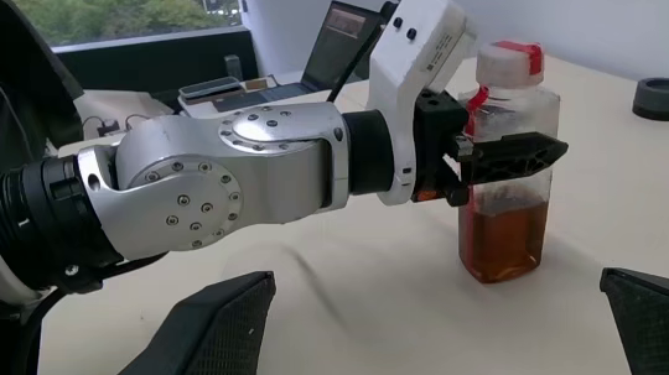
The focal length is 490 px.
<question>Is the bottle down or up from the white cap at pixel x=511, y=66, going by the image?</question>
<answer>down</answer>
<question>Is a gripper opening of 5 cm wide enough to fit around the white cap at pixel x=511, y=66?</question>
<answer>Yep.</answer>
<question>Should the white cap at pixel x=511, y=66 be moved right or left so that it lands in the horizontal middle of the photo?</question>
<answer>left</answer>
